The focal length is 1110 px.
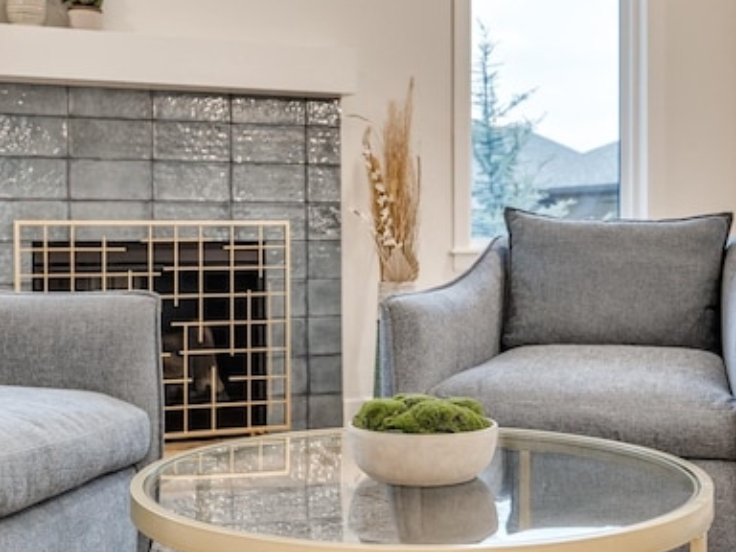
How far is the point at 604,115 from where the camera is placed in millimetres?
4735

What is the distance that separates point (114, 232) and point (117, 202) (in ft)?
0.35

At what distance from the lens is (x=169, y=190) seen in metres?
3.86

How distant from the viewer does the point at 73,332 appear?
7.22ft

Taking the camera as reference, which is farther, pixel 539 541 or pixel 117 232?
pixel 117 232

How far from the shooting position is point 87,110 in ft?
12.3

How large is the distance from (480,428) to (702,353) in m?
1.24

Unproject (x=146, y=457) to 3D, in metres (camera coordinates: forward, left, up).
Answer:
(2.23, 0.44, -0.36)

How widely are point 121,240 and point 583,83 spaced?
6.87 ft

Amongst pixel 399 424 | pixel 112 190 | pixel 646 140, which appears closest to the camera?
pixel 399 424

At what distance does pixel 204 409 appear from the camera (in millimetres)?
3920

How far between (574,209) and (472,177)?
1.69ft

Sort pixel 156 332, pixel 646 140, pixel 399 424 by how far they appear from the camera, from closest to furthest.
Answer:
pixel 399 424, pixel 156 332, pixel 646 140

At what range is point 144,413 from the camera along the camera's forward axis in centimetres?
220

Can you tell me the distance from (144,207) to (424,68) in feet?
3.94

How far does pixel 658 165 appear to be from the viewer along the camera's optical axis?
4608 millimetres

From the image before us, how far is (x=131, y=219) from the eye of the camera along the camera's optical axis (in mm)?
3805

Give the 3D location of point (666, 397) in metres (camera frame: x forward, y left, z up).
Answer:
(2.24, -0.60, -0.25)

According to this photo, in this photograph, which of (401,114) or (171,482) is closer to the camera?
(171,482)

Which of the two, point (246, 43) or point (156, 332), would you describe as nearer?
point (156, 332)

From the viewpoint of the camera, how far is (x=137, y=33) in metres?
3.78

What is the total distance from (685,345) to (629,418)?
0.58m

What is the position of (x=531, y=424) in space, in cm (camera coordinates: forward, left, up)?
(231, -34, -31)
